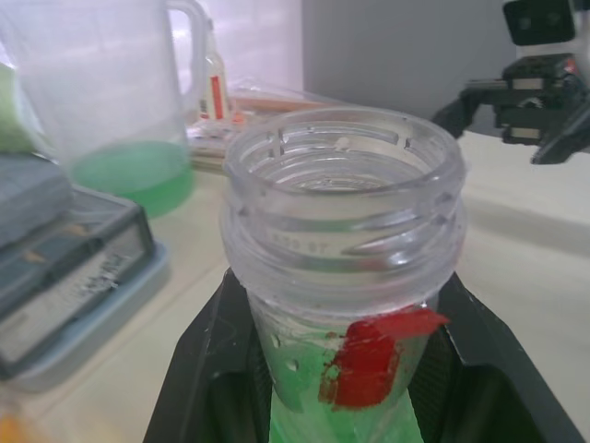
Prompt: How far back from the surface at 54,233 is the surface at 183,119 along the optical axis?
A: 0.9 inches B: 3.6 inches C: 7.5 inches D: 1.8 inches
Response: C: 7.5 inches

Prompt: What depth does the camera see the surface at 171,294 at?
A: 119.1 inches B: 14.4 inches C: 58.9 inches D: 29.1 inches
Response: B: 14.4 inches

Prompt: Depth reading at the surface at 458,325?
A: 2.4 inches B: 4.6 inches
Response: A: 2.4 inches

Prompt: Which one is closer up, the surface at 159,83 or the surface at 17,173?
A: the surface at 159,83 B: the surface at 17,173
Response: B: the surface at 17,173

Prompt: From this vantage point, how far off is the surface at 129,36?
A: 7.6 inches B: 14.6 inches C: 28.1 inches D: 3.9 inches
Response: B: 14.6 inches

